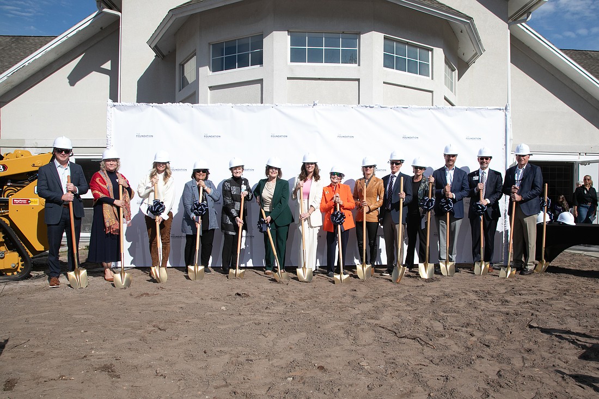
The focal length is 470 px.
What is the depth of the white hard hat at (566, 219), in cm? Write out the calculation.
Edge pixels: (557, 219), (574, 219)
Actual size ≈ 30.5 cm
Apparent size = 574 − 557 = 17 px
Distance from the camera = focal length × actual size ÷ apparent size = 470 × 30.5 ÷ 17 = 843.2 cm
